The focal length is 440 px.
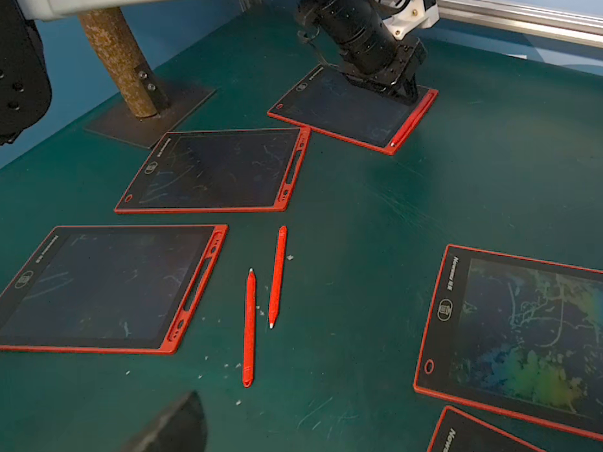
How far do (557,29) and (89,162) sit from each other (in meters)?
0.701

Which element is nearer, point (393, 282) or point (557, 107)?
point (393, 282)

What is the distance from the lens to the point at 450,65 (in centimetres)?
66.6

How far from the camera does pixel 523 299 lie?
0.396 m

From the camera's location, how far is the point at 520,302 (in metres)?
0.395

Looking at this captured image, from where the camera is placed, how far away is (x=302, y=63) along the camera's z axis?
30.38 inches

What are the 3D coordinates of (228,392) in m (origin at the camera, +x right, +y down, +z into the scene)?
(-0.058, 0.136, 0.434)

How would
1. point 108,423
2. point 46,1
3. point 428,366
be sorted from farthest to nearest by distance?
point 108,423
point 428,366
point 46,1

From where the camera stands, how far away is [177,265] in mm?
542

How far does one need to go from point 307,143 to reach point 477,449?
1.365 feet

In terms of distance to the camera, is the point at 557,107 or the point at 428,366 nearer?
the point at 428,366

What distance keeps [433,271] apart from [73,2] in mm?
370

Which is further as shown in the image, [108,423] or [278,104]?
[278,104]

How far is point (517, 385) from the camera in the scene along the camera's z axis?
0.354 metres

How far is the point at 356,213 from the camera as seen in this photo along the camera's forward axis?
521 mm

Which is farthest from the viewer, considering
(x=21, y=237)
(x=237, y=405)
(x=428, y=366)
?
(x=21, y=237)

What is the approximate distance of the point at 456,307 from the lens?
1.355 ft

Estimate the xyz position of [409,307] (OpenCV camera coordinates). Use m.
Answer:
(0.109, 0.075, 0.429)

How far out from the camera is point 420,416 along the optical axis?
368 mm

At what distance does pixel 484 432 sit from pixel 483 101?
1.395ft

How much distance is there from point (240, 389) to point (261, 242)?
6.18 inches

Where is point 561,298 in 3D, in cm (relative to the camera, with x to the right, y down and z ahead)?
(25.1, 6.8, 38.4)

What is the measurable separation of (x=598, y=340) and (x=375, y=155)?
1.095 ft
